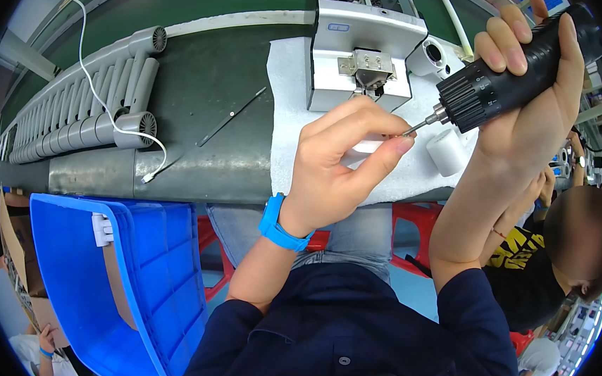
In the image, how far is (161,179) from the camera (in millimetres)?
289

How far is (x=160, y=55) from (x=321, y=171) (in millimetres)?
389

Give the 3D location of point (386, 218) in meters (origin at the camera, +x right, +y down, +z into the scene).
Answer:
(0.207, 0.074, 0.494)

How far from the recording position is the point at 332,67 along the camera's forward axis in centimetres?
22.1

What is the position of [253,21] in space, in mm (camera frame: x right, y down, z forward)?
(-84, -289, 289)

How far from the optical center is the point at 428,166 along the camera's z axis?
1.015 ft

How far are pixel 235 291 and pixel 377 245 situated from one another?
0.335 meters

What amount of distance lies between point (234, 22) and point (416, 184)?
416 mm

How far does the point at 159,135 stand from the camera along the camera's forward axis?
0.292 meters

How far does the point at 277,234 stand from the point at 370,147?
0.110 m

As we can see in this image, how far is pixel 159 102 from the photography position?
0.291 metres

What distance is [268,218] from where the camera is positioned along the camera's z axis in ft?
0.619

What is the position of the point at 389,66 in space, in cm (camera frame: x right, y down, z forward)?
(9.9, -13.5, 20.1)

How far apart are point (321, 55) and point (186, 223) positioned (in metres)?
0.514

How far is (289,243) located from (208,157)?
18.7cm

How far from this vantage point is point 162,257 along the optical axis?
38.9 cm

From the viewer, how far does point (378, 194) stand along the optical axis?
0.993 feet

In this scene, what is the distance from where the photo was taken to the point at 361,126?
0.393ft
